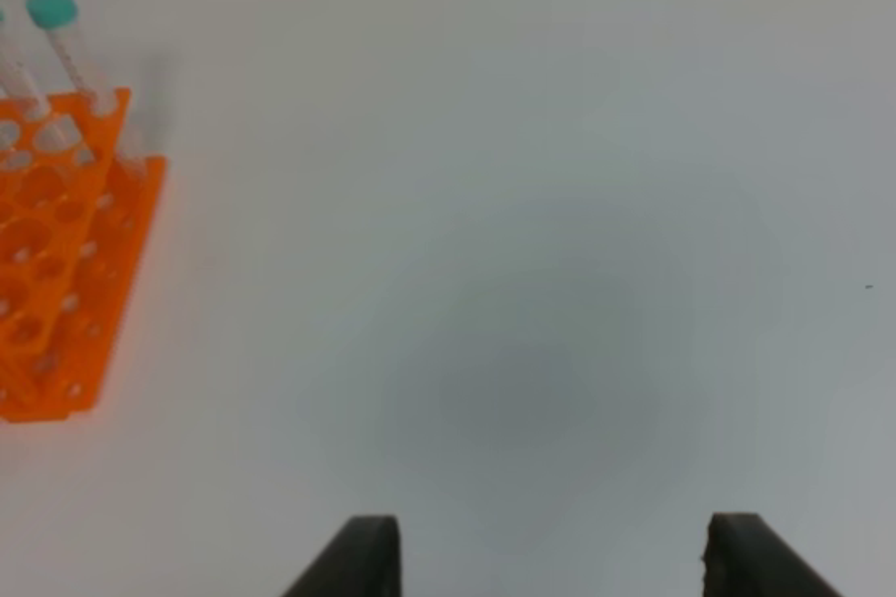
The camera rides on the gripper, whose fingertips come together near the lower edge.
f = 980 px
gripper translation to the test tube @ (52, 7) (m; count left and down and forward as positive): [+0.20, -0.04, +0.38]
